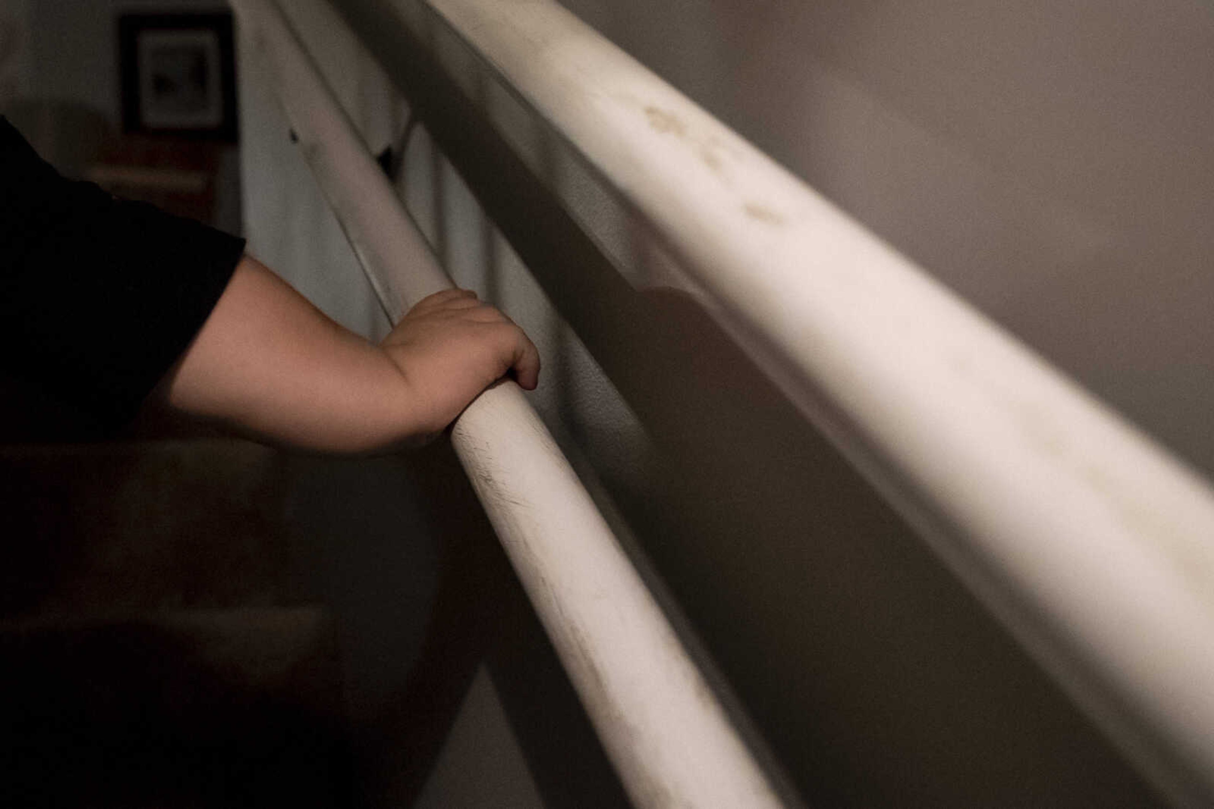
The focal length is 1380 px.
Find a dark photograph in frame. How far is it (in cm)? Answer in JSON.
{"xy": [179, 74], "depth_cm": 320.9}
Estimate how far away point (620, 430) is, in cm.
69.2
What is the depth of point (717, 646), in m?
0.603
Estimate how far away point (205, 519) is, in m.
1.200
